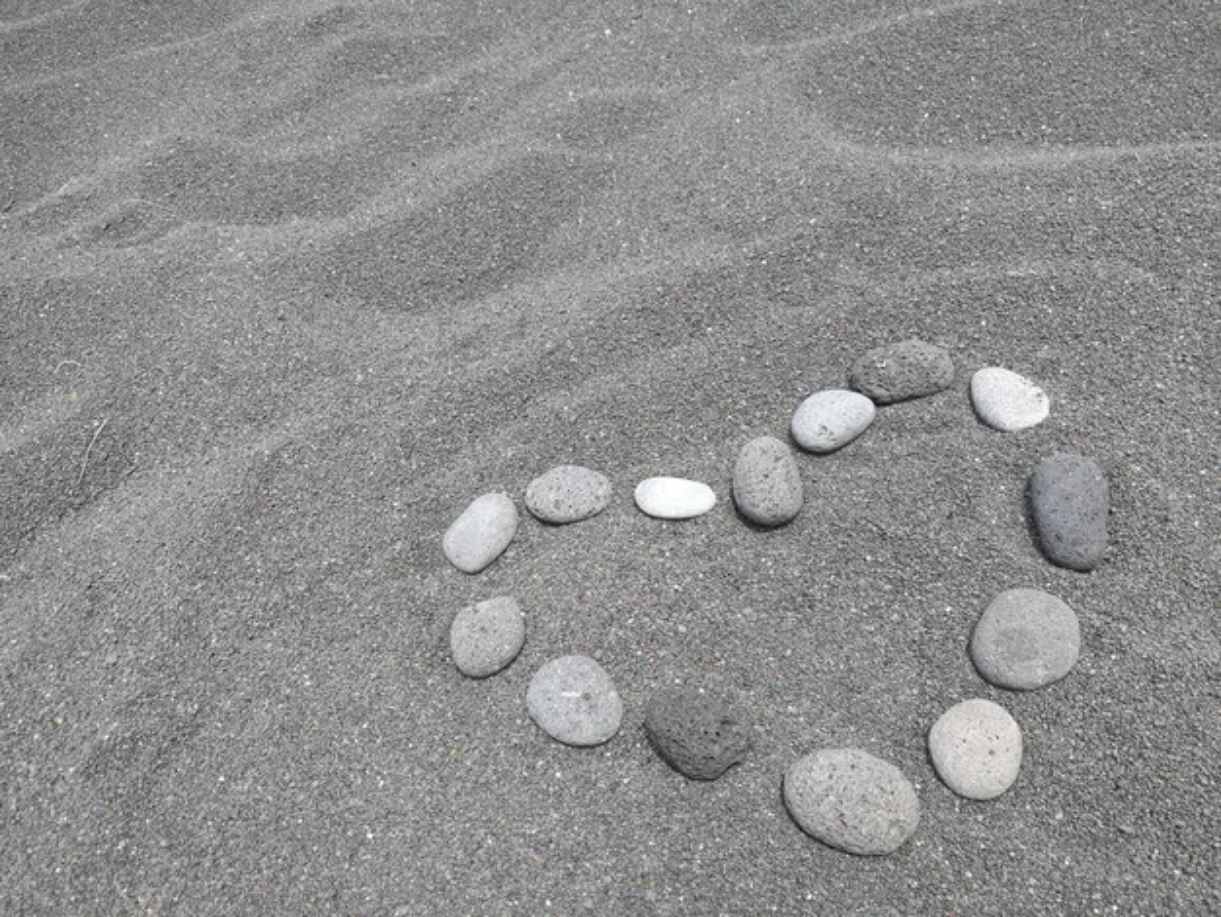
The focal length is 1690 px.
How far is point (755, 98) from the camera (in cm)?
120.8
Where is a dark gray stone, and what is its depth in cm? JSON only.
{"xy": [1069, 510], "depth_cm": 93.7}
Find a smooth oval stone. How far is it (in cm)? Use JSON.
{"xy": [851, 800], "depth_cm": 86.3}
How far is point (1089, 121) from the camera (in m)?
1.16
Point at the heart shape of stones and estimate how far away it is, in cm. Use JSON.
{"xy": [777, 500], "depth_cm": 96.5}
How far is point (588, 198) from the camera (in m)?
1.16
